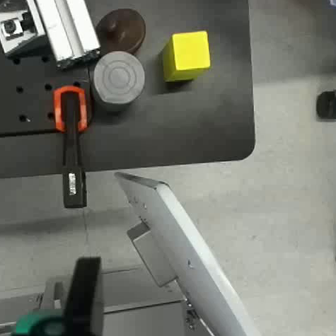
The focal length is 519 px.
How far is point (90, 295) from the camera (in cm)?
13.1
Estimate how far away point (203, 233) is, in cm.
136.2
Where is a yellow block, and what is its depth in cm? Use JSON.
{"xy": [187, 55], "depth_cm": 43.9}
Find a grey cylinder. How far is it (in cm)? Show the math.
Pixel: (118, 80)
Edge pixels: (118, 51), (118, 104)
Span in the image = 104 - 51 = 53 px
Real span: about 4.4 cm
Depth = focal length * real span / span in the image = 519 * 4.4 / 53 = 43.1 cm
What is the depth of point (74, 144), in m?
0.458
